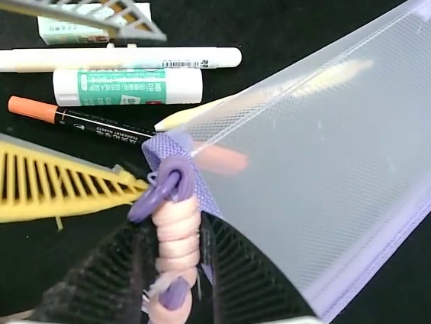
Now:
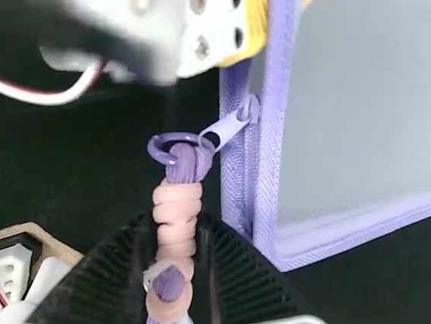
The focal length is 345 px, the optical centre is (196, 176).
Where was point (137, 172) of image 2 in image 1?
hidden
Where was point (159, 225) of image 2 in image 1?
moved
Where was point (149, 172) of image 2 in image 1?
hidden
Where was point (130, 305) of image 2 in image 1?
on the gripper
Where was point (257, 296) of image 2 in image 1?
on the gripper
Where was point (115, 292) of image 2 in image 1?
on the gripper
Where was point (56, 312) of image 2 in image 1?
on the gripper
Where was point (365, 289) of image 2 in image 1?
out of view
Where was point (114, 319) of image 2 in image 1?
on the gripper
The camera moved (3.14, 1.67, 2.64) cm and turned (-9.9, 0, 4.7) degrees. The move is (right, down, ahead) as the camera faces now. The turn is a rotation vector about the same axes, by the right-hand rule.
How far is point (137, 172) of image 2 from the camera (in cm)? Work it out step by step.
Same point in image 1: hidden, so can't triangulate
Depth ≈ 21.1 cm
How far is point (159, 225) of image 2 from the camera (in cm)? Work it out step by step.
Same point in image 1: it moved, so can't triangulate
Depth ≈ 12.1 cm
